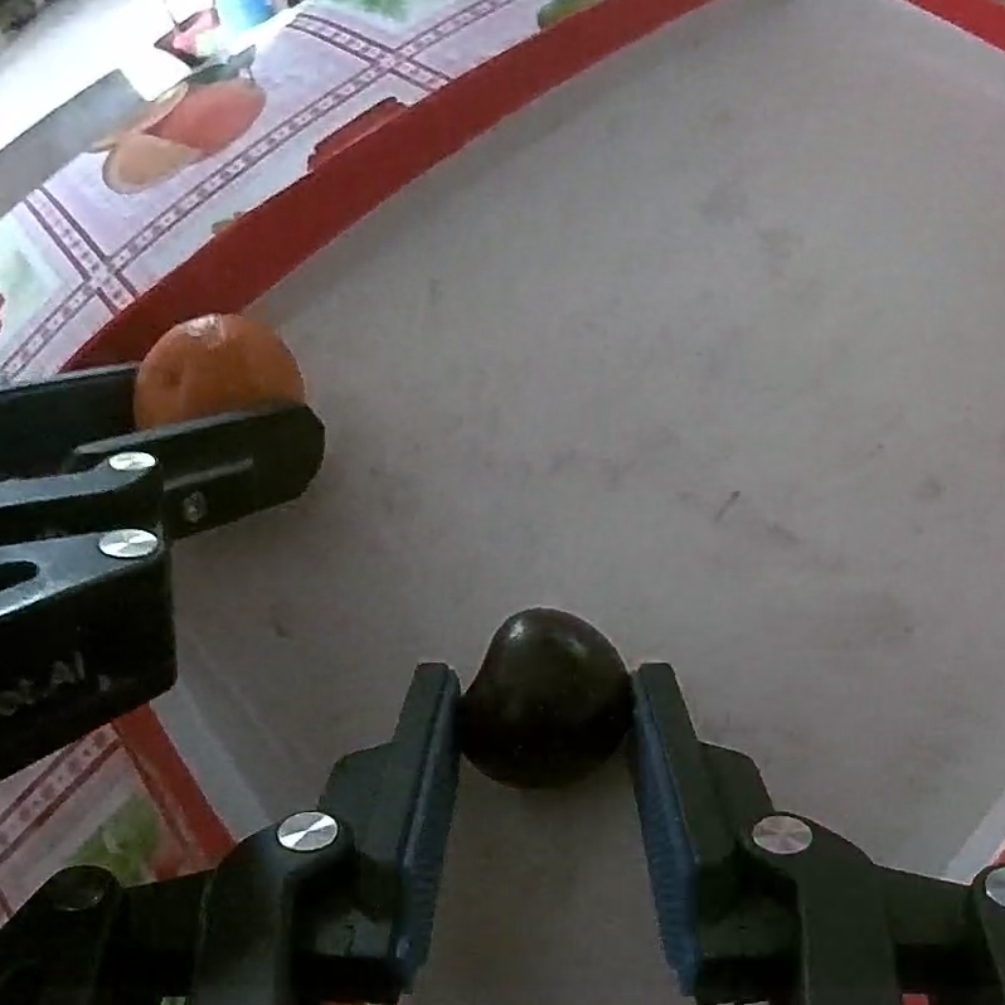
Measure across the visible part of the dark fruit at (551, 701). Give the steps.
True size ≈ 2.8 cm
Edge pixels: (507, 785), (591, 625)
Size in pixels = √((591 - 507)² + (785 - 625)²) = 181 px
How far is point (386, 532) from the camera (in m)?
0.153
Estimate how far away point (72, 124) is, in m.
0.832
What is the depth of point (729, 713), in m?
0.127
